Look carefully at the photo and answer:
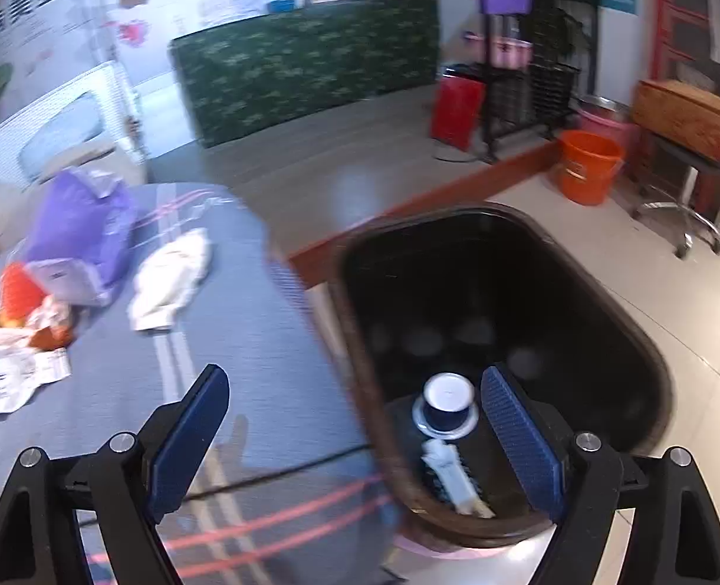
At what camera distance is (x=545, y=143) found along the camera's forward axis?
145.4 centimetres

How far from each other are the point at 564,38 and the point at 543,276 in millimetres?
1991

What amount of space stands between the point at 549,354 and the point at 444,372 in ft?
0.643

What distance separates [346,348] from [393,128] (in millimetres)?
1736

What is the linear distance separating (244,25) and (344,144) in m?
0.991

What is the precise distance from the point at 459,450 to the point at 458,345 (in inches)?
5.72

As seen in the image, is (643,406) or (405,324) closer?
(643,406)

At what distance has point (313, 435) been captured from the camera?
17.3 centimetres

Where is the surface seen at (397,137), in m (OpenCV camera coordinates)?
(0.184, -0.750, 1.644)

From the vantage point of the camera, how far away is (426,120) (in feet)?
5.855

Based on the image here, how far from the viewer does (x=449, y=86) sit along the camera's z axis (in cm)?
138.3

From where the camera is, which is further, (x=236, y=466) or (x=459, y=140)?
(x=459, y=140)

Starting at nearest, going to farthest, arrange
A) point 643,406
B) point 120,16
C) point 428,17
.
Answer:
1. point 643,406
2. point 120,16
3. point 428,17

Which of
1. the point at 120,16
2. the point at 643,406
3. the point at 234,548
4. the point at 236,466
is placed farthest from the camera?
the point at 120,16

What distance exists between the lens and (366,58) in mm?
2044

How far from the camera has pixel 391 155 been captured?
1.493 metres

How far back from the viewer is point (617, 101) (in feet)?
4.638

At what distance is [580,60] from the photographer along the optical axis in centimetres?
145.7

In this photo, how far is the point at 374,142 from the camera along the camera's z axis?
5.347 ft

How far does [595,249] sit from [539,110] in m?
0.822

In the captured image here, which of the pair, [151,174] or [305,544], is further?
[151,174]

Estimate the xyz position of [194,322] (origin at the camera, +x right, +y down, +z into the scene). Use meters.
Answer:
(-0.105, 0.020, 0.215)

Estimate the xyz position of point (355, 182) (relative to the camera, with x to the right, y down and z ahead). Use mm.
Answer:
(-16, -423, 1358)
